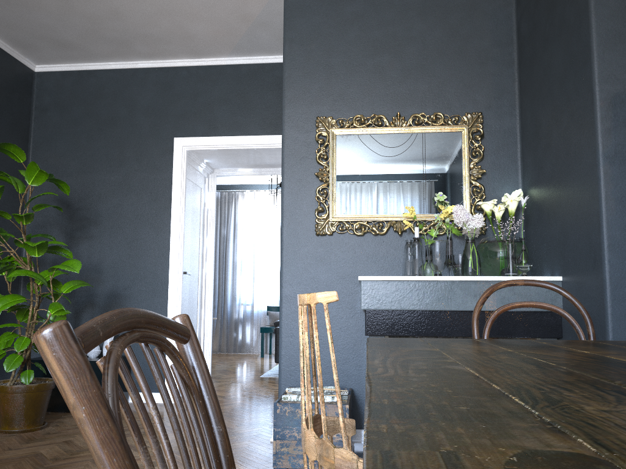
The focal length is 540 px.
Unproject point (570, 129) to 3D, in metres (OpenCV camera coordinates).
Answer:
(1.21, -0.53, 2.54)

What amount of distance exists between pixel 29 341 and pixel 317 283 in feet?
6.25

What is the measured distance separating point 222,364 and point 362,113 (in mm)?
4884

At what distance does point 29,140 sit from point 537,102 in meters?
4.27

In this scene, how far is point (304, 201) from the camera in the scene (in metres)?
3.46

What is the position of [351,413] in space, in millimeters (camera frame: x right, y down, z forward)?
(217, 972, 3085)

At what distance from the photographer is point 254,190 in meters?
9.37

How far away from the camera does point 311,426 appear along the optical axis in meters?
1.09

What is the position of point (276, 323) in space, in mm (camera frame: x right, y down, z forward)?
(-451, 985, 6603)

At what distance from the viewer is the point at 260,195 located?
9.32 metres

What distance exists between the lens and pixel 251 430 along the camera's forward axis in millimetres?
3547

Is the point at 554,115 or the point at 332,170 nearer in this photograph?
the point at 554,115

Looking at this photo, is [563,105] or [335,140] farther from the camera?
[335,140]

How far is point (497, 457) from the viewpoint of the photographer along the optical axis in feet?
1.17

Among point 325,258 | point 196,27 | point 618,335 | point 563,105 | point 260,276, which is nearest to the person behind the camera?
point 618,335

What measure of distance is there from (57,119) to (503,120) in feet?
12.7

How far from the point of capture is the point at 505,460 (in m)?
0.35

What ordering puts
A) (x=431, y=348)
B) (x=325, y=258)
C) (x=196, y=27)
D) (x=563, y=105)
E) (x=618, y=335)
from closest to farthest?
(x=431, y=348), (x=618, y=335), (x=563, y=105), (x=325, y=258), (x=196, y=27)

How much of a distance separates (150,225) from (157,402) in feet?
4.94

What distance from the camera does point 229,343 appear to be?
912 centimetres

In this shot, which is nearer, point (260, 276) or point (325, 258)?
point (325, 258)

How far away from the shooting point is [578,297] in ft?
8.04

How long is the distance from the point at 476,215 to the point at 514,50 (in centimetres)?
123
